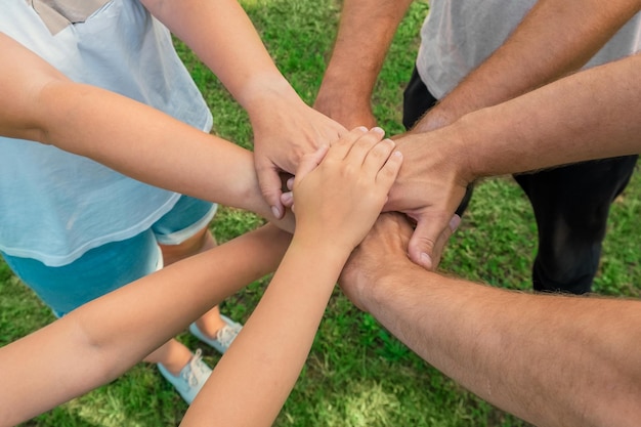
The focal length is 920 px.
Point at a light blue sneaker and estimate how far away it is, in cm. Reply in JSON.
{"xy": [188, 377], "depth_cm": 210.7}
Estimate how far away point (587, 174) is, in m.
1.677
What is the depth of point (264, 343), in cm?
132.0
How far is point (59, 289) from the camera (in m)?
1.695
